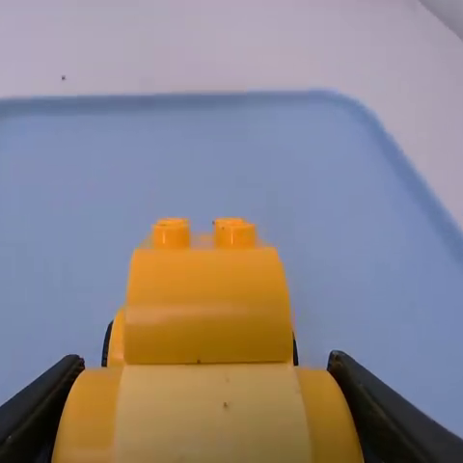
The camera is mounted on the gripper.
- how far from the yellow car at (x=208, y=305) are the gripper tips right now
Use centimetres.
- 2.7 cm
